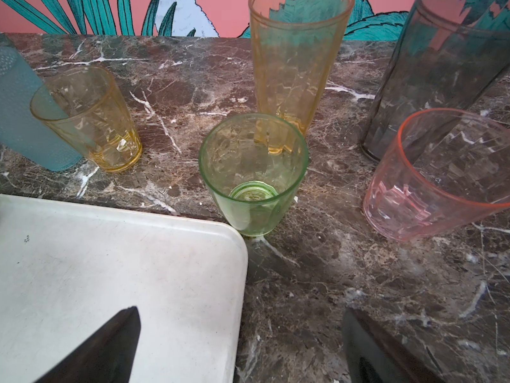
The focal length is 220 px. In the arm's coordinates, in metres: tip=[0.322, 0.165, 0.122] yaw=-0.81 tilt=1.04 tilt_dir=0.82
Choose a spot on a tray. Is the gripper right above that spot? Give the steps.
Tray: pixel (72, 262)
Going straight down, the gripper lands at: (249, 332)
Gap right in the image ≈ -0.184 m
Gap up in the image ≈ 0.061 m
Image right, in the arm's axes = (cos(yaw), sin(yaw)) = (cos(-0.81), sin(-0.81)) = (0.689, -0.724)
Image up, in the arm's axes = (-sin(yaw), cos(yaw)) = (0.724, 0.689)
Move = gap right × image right + gap up × image up = -0.184 × (0.689, -0.724) + 0.061 × (0.724, 0.689) = (-0.083, 0.175) m
Target = tip + move = (0.322, 0.165) + (-0.083, 0.175) = (0.239, 0.340) m
Length of the move = √((-0.083)² + 0.175²) = 0.194 m
Lined up (within 0.02 m)? 0.194 ≥ 0.02, so no
